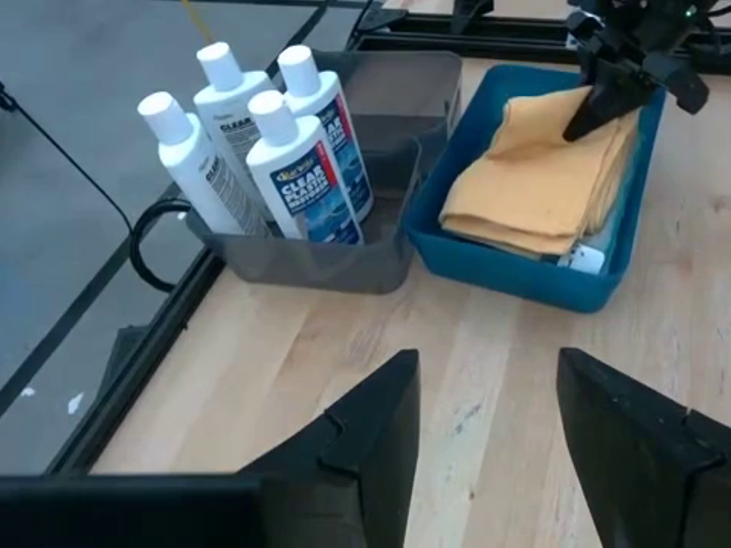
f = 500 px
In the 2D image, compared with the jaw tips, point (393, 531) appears lower.
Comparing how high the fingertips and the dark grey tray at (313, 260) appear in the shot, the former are lower.
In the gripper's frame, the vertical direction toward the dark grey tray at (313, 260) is down.
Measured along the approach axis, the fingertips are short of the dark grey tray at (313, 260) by 12.2in.
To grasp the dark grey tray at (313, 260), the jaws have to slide left.
